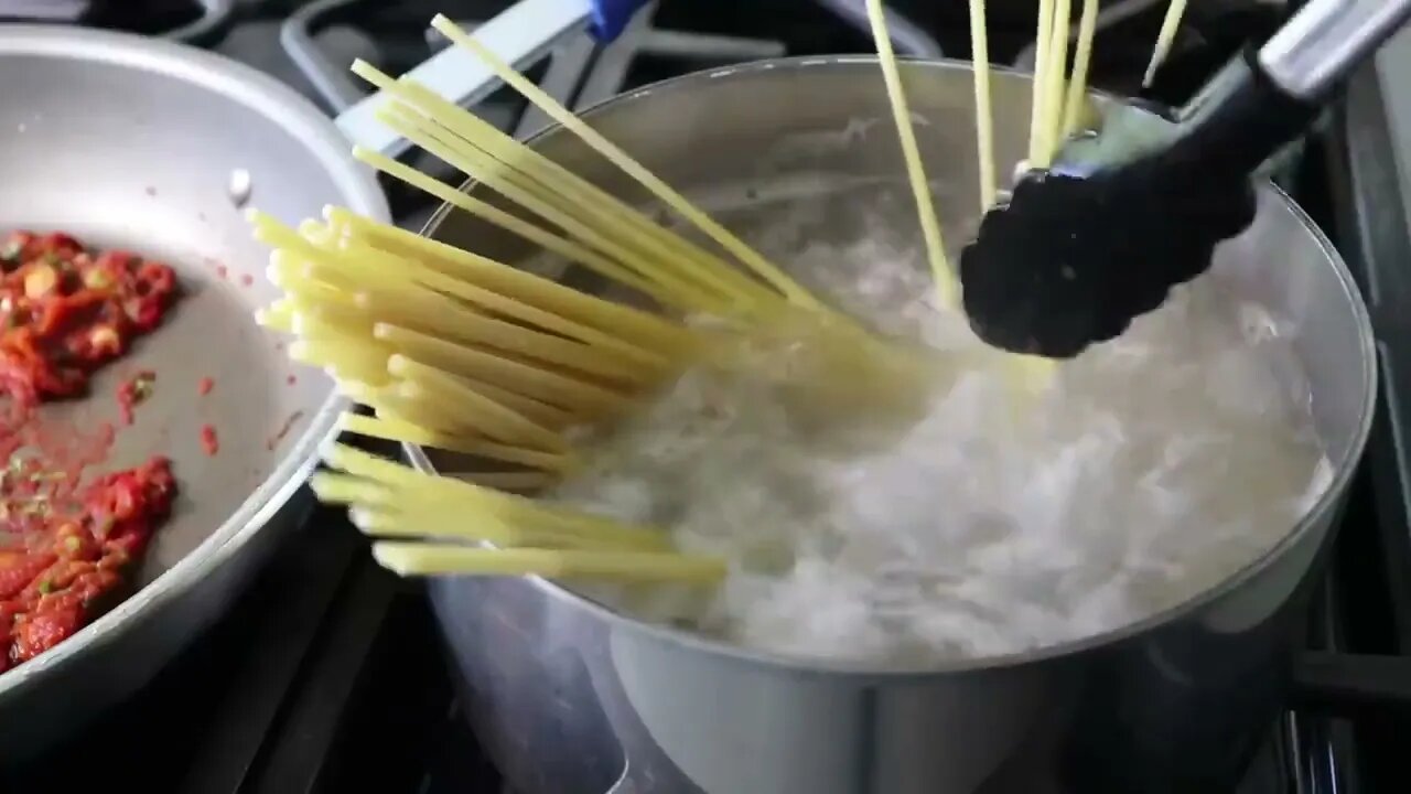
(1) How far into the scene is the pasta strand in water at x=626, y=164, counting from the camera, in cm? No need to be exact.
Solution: Somewhere near 53 centimeters.
